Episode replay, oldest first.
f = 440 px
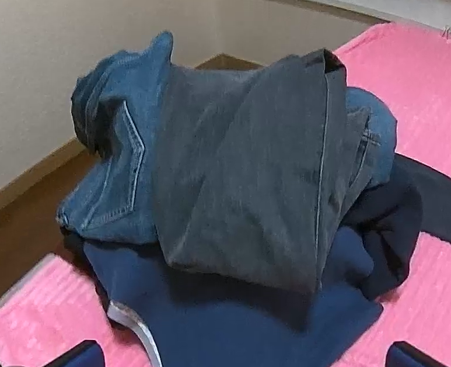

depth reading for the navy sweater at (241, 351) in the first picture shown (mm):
446
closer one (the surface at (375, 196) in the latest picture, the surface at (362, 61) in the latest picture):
surface at (375, 196) in the latest picture
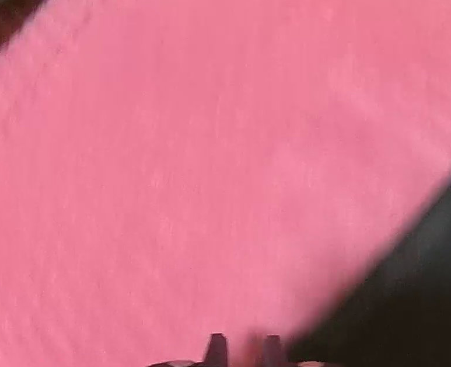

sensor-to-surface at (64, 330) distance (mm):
207
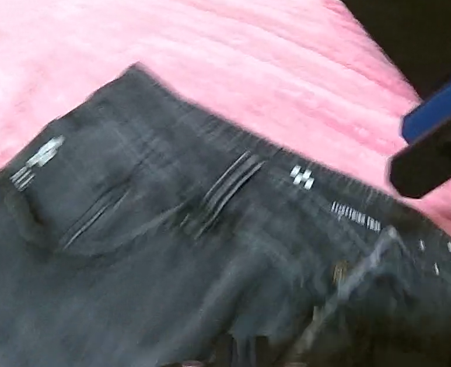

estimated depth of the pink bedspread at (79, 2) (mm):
346
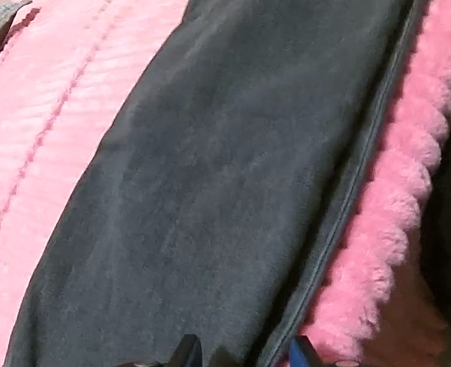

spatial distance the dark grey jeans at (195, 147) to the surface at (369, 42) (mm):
112
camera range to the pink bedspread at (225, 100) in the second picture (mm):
218
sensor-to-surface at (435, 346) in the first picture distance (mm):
460
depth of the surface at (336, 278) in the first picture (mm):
472
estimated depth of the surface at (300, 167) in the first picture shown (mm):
362
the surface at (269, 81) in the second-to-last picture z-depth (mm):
254
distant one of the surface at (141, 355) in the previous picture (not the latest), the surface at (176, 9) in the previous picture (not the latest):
surface at (176, 9) in the previous picture (not the latest)
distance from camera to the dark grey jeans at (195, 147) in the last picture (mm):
241
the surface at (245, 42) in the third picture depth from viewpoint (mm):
282
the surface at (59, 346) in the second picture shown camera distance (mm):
205
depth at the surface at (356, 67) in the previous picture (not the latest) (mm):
260
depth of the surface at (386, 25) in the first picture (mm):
1203
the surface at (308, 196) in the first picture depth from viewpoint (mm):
355
